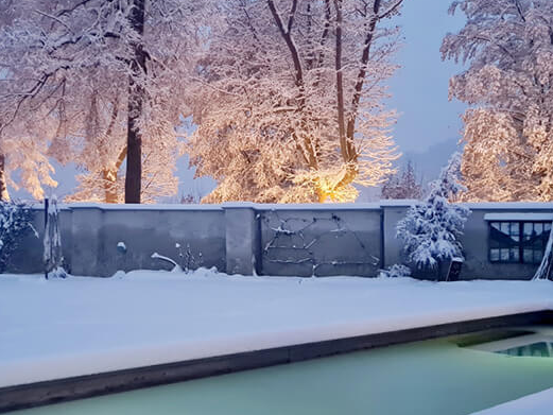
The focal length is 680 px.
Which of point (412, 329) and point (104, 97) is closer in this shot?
point (412, 329)

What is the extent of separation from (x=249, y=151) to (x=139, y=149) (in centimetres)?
643

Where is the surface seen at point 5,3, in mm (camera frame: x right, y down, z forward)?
(-8794, -6624, 21700)

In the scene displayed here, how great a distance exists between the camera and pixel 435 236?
14615mm

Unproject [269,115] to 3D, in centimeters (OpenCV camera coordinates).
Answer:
(-28, -321, 2381)

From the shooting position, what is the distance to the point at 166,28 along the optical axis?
772 inches

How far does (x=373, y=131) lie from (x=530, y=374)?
1818 cm

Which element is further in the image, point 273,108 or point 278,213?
point 273,108

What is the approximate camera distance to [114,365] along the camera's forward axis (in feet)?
20.2

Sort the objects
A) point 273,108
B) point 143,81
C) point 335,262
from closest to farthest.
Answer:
point 335,262
point 143,81
point 273,108

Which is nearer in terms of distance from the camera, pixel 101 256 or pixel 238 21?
pixel 101 256

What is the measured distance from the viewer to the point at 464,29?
2675 centimetres

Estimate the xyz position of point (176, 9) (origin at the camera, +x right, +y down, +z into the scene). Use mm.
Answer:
(-2884, -5714, 19548)

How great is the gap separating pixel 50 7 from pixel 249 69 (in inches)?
290

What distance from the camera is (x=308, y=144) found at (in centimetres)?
2361

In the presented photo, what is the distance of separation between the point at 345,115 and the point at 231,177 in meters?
4.88

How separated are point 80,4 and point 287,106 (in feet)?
24.5

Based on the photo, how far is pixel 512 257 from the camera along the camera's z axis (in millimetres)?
15046

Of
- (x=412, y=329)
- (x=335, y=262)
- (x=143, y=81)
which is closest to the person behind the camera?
(x=412, y=329)

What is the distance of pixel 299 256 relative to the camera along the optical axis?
1586cm

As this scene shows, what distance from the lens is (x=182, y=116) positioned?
23.6 meters

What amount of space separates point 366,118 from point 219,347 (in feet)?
62.9

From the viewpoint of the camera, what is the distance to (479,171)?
85.8ft
